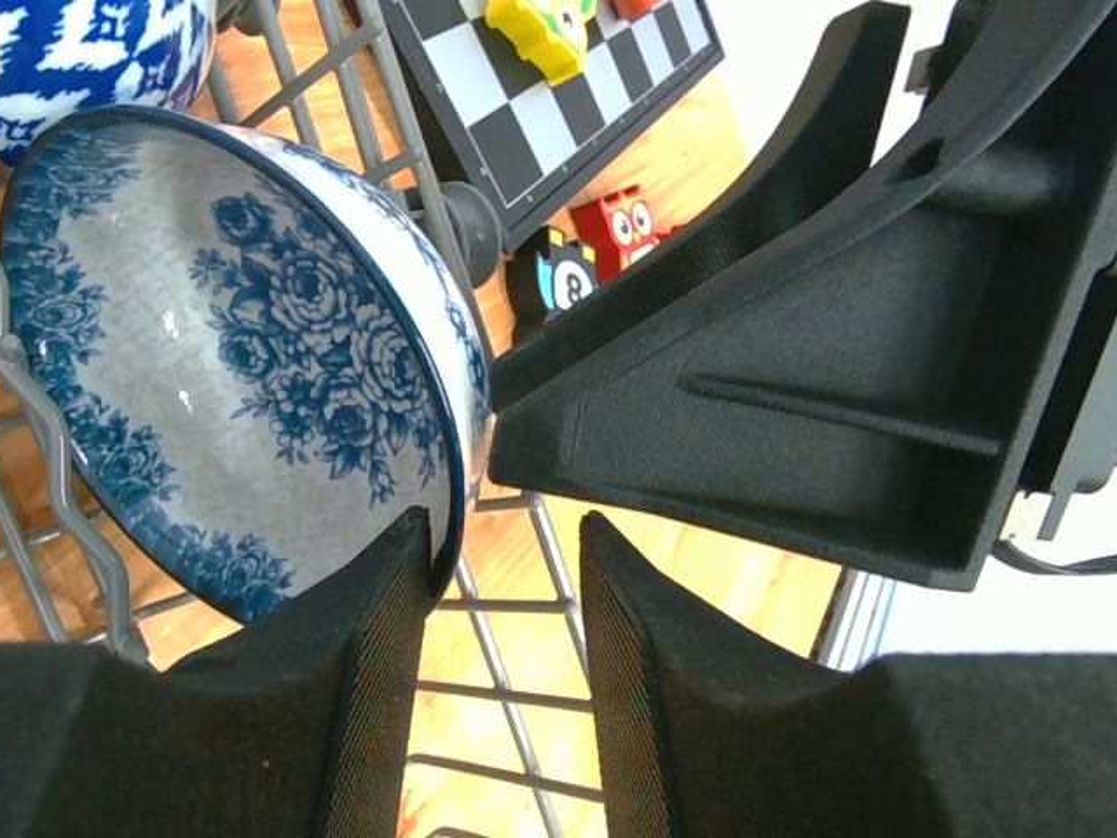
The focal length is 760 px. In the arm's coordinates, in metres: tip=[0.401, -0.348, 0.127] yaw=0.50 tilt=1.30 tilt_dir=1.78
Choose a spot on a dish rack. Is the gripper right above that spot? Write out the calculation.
Dish rack: at (37, 405)
Where the gripper would land: (501, 520)
Error right in the image ≈ -0.067 m
Error up in the image ≈ 0.022 m
Image right, in the arm's axes = (cos(yaw), sin(yaw)) = (cos(0.50), sin(0.50)) = (0.878, 0.479)
Image up, in the arm's axes = (-sin(yaw), cos(yaw)) = (-0.479, 0.878)
Move = error right · image right + error up · image up = -0.067 · (0.878, 0.479) + 0.022 · (-0.479, 0.878) = (-0.069, -0.013) m
Goal = tip + move = (0.401, -0.348) + (-0.069, -0.013) = (0.332, -0.361) m
Length of the move = √((-0.069)² + (-0.013)²) = 0.070 m
Lined up (within 0.02 m)? 0.070 ≥ 0.02, so no
